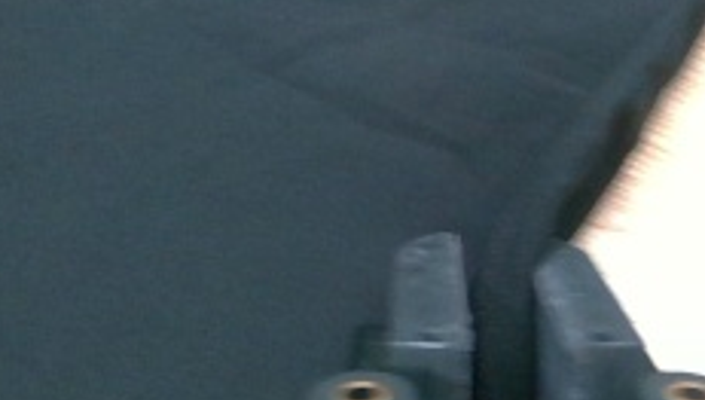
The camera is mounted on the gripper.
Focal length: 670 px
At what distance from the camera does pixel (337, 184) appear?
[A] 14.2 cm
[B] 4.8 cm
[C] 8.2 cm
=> [A]
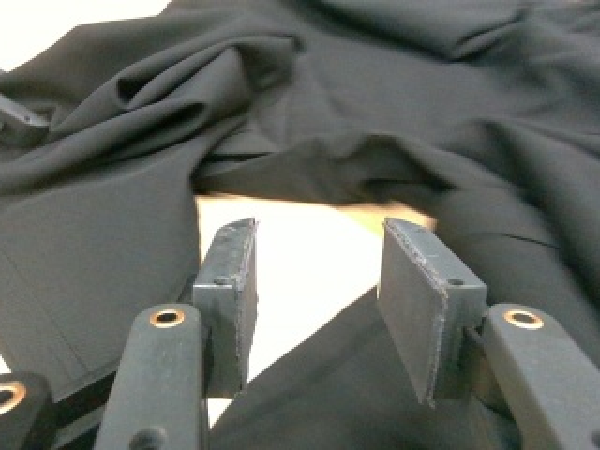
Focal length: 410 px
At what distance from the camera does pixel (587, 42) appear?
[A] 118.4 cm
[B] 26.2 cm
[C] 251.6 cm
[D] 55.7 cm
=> [B]
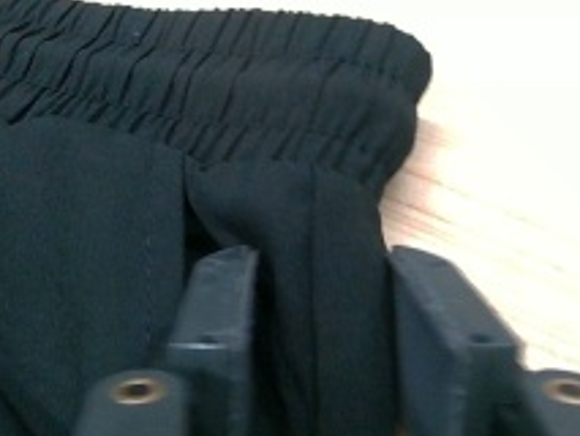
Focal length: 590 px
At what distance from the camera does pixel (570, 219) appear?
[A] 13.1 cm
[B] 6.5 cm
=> [A]
